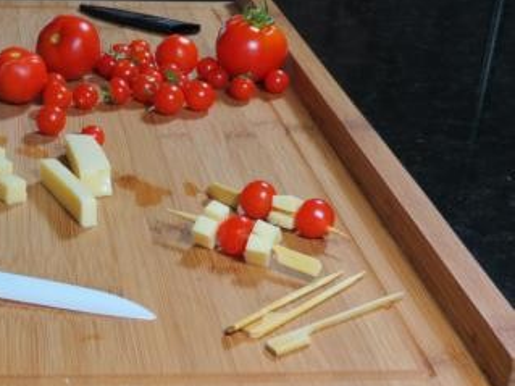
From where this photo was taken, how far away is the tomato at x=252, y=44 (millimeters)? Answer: approx. 1192 mm
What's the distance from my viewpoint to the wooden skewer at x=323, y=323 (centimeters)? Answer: approx. 91.2 cm
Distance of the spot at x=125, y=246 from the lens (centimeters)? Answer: approx. 99.2 cm
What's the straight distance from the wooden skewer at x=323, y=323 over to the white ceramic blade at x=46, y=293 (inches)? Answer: approx. 6.4 in
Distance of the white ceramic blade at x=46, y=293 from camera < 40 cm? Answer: no
